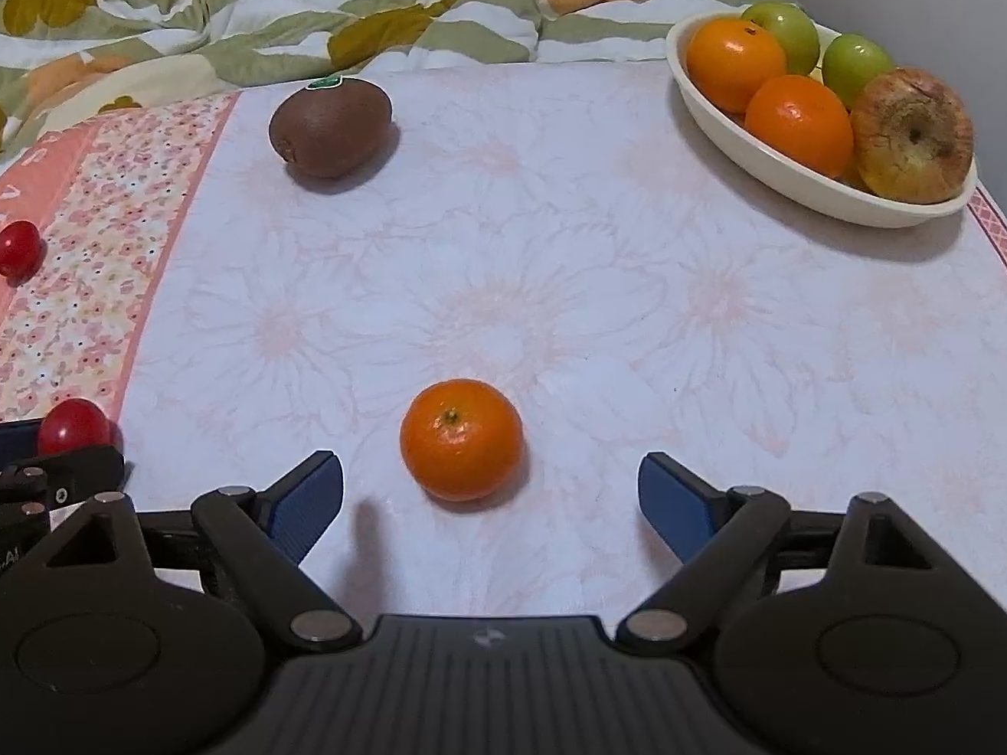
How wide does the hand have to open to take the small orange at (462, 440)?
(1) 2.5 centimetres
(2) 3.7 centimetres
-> 2
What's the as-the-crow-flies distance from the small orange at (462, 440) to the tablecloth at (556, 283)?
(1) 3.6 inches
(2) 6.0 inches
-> 1
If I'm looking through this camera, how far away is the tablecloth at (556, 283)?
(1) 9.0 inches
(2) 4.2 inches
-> 1
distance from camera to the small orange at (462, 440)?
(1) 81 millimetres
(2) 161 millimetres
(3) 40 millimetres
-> 2
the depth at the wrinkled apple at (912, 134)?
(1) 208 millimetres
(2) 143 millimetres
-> 1
